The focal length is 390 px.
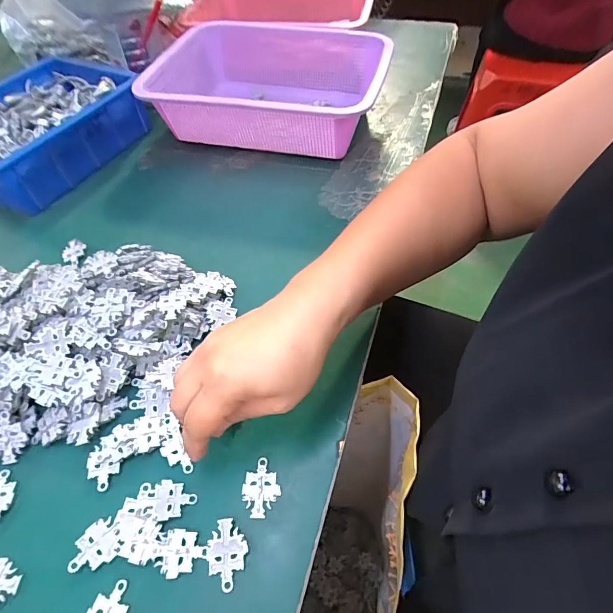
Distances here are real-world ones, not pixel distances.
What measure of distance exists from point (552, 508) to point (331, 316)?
0.460ft

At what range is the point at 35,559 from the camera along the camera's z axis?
0.826 feet

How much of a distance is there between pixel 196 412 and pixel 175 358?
0.350ft

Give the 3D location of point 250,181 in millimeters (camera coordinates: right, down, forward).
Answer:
(-68, -153, 471)

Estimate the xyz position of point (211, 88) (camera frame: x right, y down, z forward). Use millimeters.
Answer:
(-145, -334, 591)

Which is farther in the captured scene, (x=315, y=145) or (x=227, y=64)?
(x=227, y=64)

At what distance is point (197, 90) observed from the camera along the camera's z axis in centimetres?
57.7

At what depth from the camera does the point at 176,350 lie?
0.333 meters

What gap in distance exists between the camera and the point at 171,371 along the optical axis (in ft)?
1.027

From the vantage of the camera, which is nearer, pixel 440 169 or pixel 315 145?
pixel 440 169

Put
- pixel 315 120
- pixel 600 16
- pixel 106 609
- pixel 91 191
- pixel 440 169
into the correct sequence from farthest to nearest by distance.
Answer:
pixel 600 16
pixel 91 191
pixel 315 120
pixel 440 169
pixel 106 609

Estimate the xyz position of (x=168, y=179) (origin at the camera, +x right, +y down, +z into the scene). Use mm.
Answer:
(-175, -161, 490)

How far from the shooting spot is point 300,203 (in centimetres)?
45.1

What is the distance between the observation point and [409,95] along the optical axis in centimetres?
61.1

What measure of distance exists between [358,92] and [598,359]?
555 millimetres

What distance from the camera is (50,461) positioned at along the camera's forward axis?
0.946ft

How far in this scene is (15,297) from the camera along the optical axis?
1.116 ft

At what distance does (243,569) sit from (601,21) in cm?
168.3

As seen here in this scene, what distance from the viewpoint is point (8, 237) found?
0.446 m

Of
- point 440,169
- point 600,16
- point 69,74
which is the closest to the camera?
point 440,169

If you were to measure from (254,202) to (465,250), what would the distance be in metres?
0.241

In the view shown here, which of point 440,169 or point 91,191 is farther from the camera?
point 91,191

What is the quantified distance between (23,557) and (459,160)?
41.3 cm
